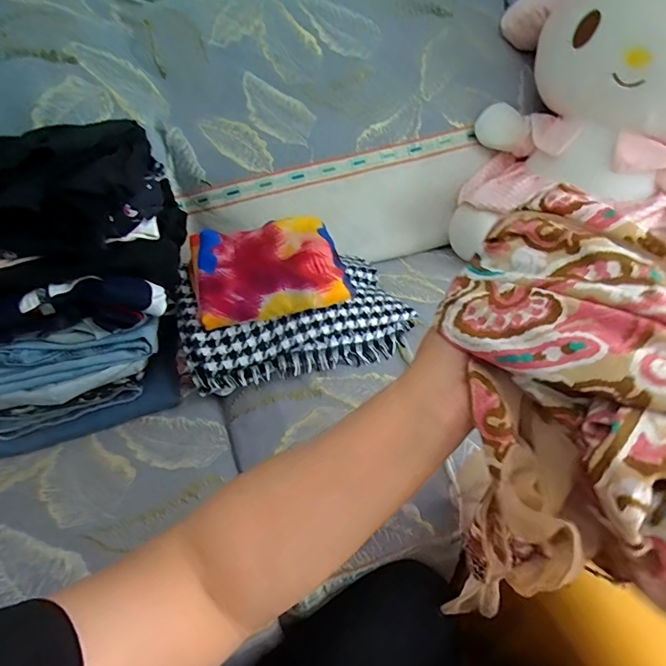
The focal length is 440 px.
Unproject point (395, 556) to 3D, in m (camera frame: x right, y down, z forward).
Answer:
(0.074, 0.265, 0.515)

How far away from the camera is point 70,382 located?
0.582m

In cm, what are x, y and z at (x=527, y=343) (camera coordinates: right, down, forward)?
(11.9, 0.7, 26.5)

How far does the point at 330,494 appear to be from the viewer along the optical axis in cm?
28.5

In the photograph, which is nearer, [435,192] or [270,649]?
[270,649]

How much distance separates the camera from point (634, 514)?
0.221m

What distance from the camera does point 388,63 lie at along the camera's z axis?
0.897 m

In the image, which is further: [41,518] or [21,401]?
[21,401]

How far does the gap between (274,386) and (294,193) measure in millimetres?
399

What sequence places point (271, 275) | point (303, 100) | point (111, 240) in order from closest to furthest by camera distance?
point (111, 240)
point (271, 275)
point (303, 100)

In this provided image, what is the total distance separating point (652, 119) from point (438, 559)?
30.08 inches

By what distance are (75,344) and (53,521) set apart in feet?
0.713

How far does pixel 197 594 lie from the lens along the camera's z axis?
0.275 metres

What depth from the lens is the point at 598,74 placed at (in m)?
0.722

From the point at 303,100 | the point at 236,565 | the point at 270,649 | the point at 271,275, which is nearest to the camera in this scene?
the point at 236,565

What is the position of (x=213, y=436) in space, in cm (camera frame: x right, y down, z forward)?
(-16.3, 14.2, 59.5)

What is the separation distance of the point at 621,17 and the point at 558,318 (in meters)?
0.707

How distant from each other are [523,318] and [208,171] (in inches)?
29.42

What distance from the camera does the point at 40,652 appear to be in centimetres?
22.7

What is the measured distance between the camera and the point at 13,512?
53.3 cm

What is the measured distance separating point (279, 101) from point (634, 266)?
0.778 metres

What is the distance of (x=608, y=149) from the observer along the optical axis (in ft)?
2.465

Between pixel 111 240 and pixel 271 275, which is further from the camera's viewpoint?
pixel 271 275
